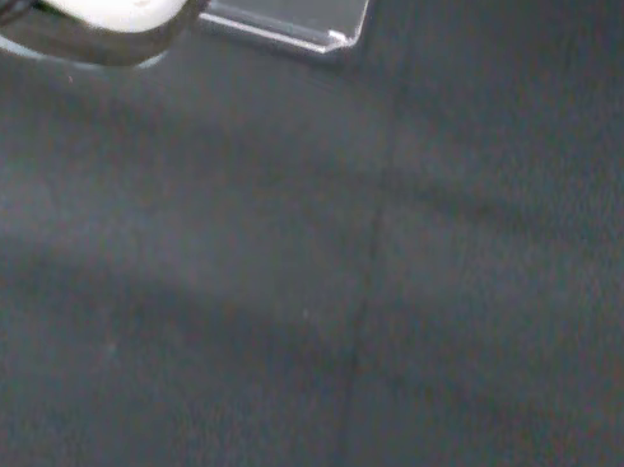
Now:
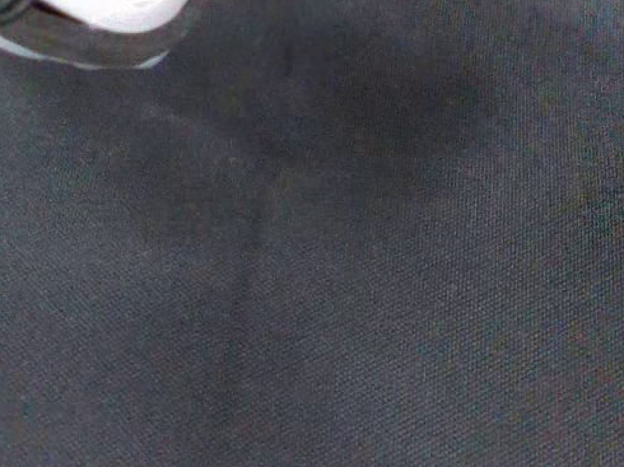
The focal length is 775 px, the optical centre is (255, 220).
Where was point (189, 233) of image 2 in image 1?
out of view
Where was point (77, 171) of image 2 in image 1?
[234, 427]
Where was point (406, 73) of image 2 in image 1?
[426, 373]
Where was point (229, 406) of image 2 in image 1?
out of view
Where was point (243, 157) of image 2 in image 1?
[331, 424]
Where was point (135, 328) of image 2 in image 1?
out of view
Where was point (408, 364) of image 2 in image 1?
out of view
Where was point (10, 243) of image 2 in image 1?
out of view
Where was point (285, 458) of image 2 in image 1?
out of view
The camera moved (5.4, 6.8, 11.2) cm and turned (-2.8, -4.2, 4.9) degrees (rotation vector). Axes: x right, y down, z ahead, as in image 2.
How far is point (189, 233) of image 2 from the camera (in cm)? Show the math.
Same point in image 1: out of view, so can't triangulate
Estimated depth ≈ 15.4 cm
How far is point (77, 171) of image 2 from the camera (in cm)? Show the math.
Same point in image 1: (234, 427)
Lens distortion: small
Corrected for the turn = (234, 427) rotated by (2.8, 4.2, -4.9) degrees = (307, 386)
Parallax in x = 307 - 77 = 230 px
Pixels from centre = 307 - 255 = 52 px
Depth = (focal length * move right - pixels from centre * move ahead) / parallax = (775 * 5.4 - 52 * 11.2) / 230 = (4185 - 582.4) / 230 = 3602.6 / 230 = 15.7 cm
